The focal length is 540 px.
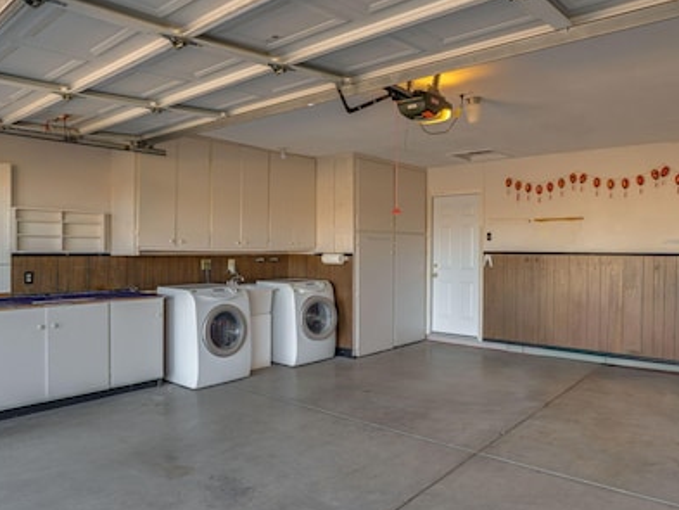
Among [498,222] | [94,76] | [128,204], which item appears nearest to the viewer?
[94,76]

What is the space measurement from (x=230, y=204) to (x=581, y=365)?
13.8 ft

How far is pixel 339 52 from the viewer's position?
2919mm

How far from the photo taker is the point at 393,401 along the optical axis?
177 inches

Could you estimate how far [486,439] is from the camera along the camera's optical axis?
11.8 ft

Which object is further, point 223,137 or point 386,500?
point 223,137

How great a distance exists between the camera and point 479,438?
11.9ft

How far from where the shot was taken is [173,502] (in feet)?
9.15

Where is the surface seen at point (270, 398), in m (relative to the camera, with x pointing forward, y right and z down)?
(4.61, -0.58, 1.22)

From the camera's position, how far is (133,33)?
2.66 meters

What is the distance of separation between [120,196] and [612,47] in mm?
4337

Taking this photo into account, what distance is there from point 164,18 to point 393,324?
4959 millimetres

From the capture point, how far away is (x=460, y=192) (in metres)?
7.00

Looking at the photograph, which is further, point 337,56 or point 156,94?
point 156,94

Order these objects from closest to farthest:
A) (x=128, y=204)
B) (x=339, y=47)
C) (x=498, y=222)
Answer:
(x=339, y=47) → (x=128, y=204) → (x=498, y=222)

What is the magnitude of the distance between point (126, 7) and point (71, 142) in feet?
9.48

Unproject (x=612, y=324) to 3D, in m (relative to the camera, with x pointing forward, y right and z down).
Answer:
(5.81, 3.03, 0.76)

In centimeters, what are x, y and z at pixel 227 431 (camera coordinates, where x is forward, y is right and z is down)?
(380, -78, 123)

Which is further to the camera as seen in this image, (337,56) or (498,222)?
(498,222)

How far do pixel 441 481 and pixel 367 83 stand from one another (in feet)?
7.79

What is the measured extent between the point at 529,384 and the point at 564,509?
8.08 ft

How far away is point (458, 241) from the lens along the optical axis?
23.3 feet

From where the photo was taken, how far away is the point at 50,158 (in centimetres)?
495
